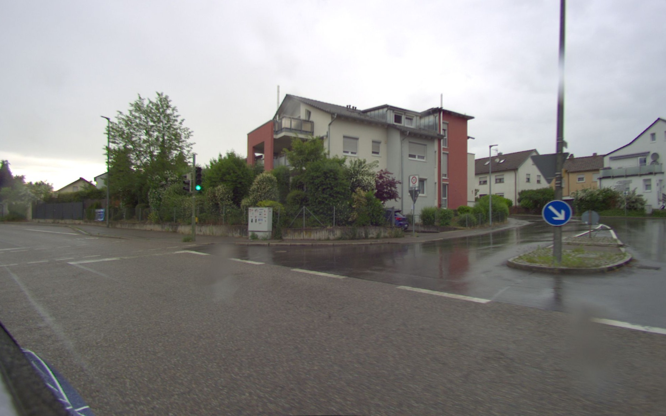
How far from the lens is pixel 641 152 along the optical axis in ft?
125

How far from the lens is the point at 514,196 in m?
52.3

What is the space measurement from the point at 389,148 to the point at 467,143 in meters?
10.4

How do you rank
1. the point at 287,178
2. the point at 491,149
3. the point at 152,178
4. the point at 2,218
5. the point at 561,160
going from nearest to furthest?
the point at 287,178, the point at 152,178, the point at 491,149, the point at 2,218, the point at 561,160

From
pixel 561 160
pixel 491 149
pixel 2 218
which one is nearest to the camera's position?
pixel 491 149

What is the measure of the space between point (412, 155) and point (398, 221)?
32.1ft

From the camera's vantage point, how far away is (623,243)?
11.8 metres

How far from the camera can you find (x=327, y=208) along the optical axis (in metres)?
17.0

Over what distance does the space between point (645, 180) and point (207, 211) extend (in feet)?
145

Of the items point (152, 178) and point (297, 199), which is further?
point (152, 178)

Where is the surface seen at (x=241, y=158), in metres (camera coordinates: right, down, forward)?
(-4.76, -2.59, 19.10)

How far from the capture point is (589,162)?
59.2 meters

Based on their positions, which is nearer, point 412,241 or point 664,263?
point 664,263

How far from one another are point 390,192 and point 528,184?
1711 inches

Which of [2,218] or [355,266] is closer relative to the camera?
[355,266]

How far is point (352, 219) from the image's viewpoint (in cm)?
1694

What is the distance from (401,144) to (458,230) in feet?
25.3

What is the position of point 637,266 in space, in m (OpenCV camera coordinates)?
(7.09, 1.33, 7.93)

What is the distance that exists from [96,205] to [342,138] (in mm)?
22756

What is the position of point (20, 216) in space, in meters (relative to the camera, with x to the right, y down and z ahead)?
(-36.95, 1.19, 41.59)

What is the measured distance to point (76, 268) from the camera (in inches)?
348

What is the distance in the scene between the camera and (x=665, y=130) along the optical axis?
120 feet

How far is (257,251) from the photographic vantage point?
1618cm
